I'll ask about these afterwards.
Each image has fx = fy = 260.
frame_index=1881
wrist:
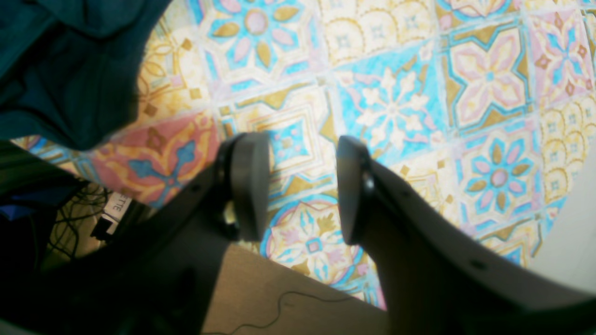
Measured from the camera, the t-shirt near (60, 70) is 15 cm away.
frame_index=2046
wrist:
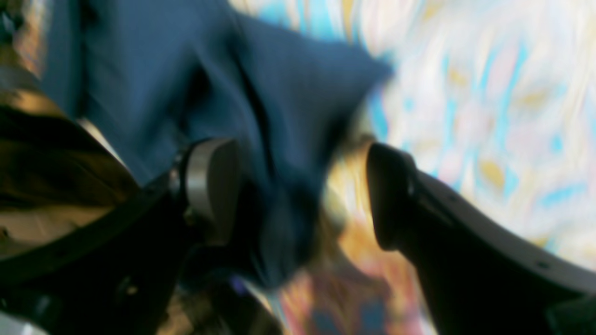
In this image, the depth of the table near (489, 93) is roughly 11 cm.
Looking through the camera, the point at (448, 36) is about 12 cm away.
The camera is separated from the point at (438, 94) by 12 cm.
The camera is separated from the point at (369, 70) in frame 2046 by 13 cm.
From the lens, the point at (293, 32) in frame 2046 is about 16 cm away.
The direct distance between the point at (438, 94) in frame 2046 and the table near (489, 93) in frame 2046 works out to 2 cm.
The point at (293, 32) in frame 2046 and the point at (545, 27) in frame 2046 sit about 12 cm from each other.
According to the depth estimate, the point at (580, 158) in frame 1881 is 25 cm from the camera.
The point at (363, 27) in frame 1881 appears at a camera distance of 19 cm.
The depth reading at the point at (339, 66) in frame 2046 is 14 cm.
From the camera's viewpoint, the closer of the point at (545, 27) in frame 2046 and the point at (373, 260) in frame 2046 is the point at (545, 27) in frame 2046.
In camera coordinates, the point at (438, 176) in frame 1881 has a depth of 22 cm.
